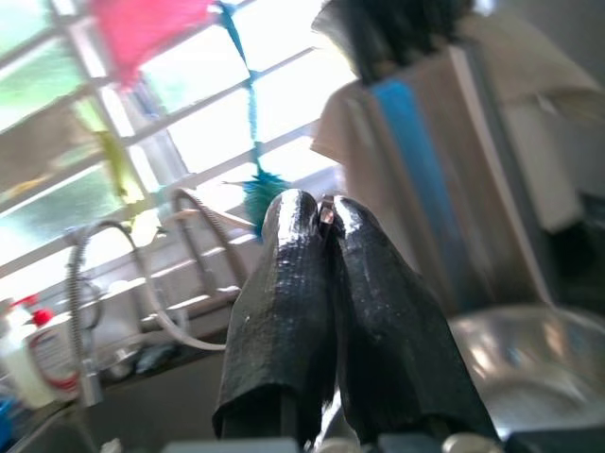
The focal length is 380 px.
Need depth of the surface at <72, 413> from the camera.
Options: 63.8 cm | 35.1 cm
63.8 cm
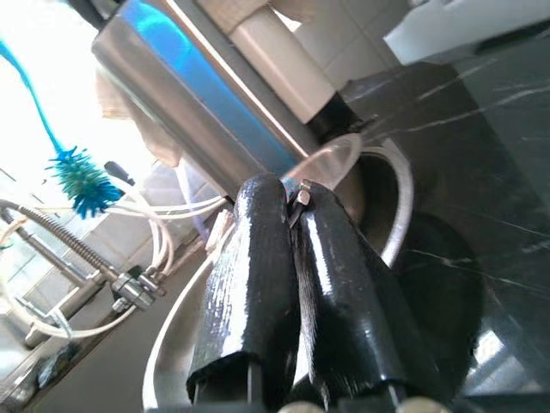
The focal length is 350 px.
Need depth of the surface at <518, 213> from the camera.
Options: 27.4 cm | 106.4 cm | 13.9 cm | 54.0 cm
13.9 cm
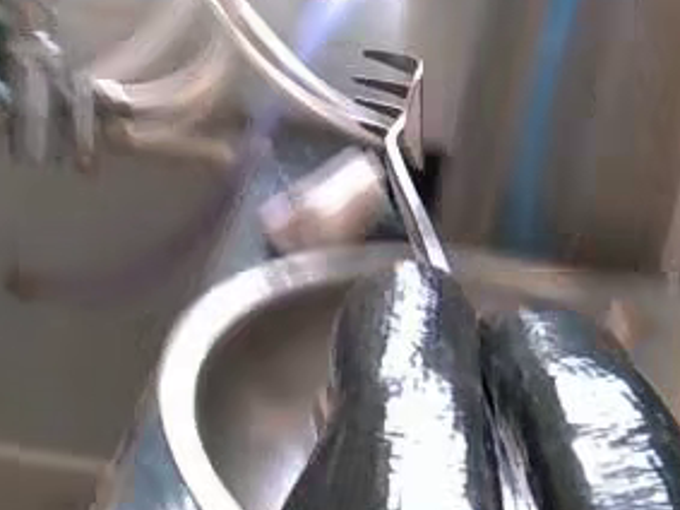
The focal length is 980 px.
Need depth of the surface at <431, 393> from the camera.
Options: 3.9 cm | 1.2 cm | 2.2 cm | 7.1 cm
7.1 cm
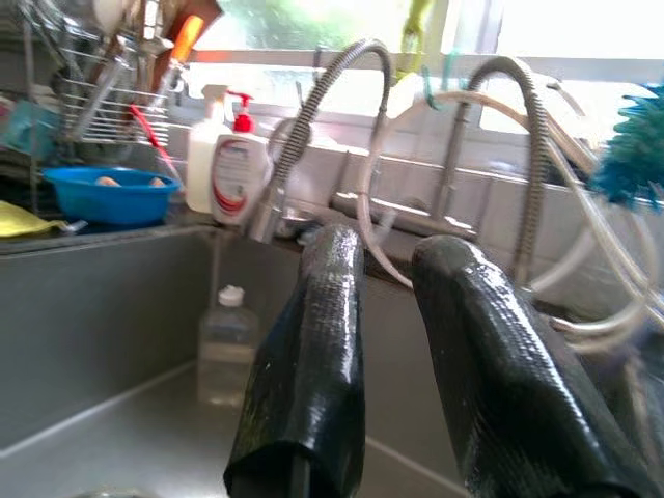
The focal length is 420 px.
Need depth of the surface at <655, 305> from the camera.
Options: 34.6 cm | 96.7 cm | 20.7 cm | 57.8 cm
34.6 cm
